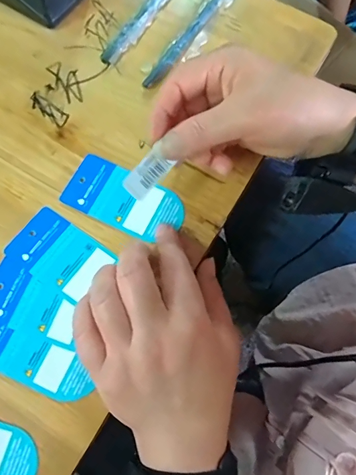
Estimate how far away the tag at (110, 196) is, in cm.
29.5
